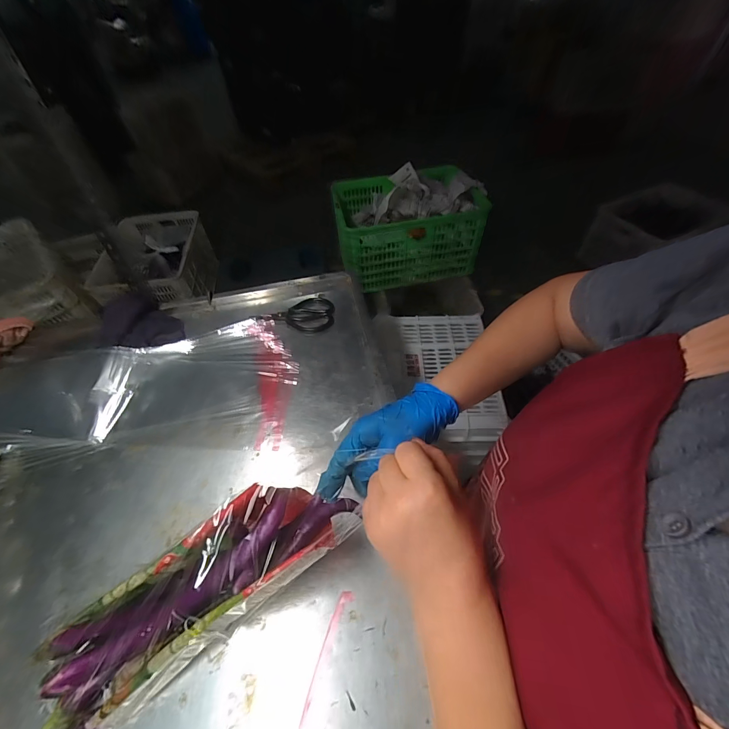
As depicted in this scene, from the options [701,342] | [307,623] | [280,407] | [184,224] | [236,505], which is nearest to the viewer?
[701,342]

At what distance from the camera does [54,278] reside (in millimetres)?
1178

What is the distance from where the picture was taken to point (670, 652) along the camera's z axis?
0.467 feet

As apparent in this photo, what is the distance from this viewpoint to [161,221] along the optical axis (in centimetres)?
175.1

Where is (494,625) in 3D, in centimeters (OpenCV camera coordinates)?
(8.2, 16.5, 20.8)

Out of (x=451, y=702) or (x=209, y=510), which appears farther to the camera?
(x=209, y=510)

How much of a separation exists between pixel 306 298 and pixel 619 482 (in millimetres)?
658

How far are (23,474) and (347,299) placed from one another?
0.65 m

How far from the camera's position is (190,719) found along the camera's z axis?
0.36 metres

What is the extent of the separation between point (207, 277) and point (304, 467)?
153.4cm

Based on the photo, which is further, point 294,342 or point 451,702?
point 294,342

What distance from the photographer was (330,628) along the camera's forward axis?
408mm

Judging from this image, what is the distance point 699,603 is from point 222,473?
0.54 metres

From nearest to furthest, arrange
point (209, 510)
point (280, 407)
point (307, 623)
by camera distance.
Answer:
point (307, 623)
point (209, 510)
point (280, 407)

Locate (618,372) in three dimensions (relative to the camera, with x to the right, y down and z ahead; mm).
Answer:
(174, 5, 226)

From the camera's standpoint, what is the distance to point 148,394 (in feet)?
2.04

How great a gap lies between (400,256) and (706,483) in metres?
1.32

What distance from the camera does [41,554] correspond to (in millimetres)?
473

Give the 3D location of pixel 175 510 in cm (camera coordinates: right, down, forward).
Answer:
(-28.5, 22.1, 49.8)

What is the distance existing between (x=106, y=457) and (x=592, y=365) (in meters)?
0.69

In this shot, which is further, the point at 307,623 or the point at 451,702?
the point at 307,623

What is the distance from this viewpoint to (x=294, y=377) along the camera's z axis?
2.055 ft

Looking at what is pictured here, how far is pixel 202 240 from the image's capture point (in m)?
1.75
